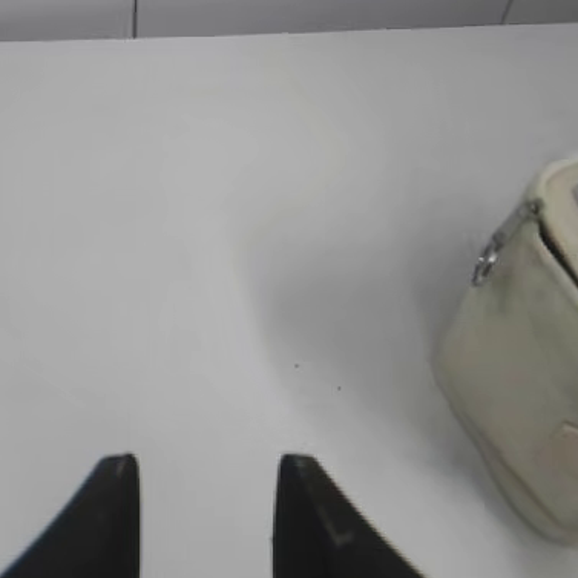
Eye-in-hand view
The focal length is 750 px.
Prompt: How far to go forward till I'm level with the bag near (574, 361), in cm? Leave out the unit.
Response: 20.2

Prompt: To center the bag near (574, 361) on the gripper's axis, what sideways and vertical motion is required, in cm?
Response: right: 16.4, down: 6.9

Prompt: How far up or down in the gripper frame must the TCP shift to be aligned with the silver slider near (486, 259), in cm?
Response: down: 4.2

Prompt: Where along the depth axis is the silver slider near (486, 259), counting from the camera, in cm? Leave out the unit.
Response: 37.9

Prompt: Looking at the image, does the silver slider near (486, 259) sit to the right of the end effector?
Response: yes

